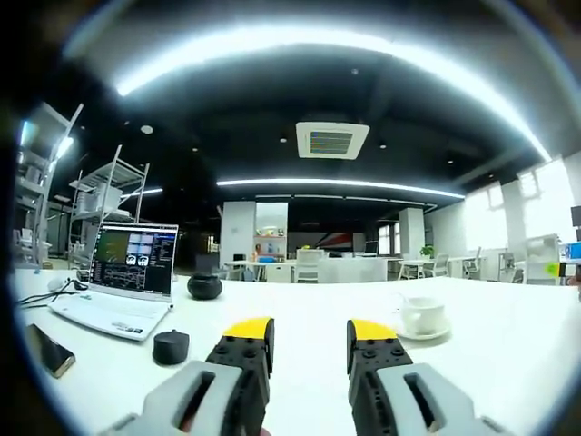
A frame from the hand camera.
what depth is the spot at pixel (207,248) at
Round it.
501 centimetres.
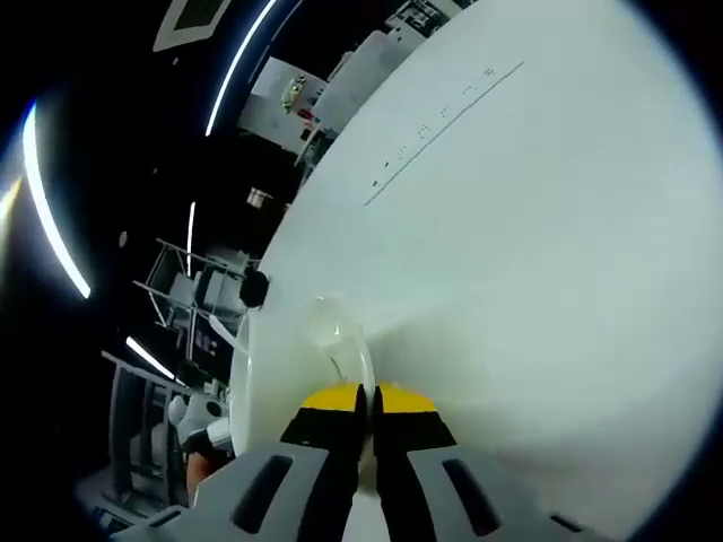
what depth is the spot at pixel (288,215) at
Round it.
102 centimetres.
